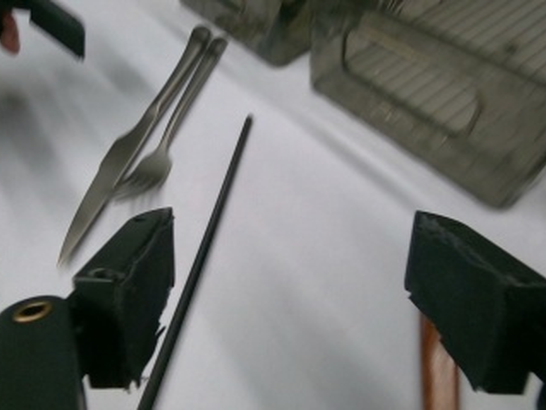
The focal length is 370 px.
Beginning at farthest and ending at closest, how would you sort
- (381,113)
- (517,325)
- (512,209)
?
(381,113), (512,209), (517,325)

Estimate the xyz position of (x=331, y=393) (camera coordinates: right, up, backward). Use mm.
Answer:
(25, -80, -158)

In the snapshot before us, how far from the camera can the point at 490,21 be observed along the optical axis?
0.962 ft

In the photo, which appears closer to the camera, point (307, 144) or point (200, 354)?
point (200, 354)

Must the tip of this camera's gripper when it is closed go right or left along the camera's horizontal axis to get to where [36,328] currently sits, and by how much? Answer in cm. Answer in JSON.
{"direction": "left", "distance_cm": 4.1}

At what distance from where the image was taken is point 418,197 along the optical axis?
0.686 feet

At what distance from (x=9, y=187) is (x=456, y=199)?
0.279 meters

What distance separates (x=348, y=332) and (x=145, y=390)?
96 millimetres

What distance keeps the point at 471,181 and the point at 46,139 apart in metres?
0.279

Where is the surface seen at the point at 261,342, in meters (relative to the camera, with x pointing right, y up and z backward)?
(-0.005, -0.064, -0.172)

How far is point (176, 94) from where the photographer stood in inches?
10.84

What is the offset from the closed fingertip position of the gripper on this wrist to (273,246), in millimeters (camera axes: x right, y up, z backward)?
(-3, -16, -87)

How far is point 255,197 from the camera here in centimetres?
21.9

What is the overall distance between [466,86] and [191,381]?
7.11 inches

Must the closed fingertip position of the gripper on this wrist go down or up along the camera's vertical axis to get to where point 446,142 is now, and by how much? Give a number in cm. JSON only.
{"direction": "up", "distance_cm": 3.9}

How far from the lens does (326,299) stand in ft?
0.593

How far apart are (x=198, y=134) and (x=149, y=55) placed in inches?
4.35

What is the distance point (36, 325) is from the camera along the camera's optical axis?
5.9 centimetres

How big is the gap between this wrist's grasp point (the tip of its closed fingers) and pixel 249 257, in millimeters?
88

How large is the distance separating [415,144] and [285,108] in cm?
9.0

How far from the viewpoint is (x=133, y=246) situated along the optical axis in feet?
0.247

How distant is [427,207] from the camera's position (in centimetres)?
20.5

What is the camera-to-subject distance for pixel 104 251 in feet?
0.240

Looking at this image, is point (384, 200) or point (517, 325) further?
point (384, 200)

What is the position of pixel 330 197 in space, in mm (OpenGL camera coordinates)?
(32, 4, -214)

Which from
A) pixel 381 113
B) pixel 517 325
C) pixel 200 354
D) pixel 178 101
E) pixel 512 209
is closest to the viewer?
pixel 517 325

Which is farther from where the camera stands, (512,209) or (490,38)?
(490,38)
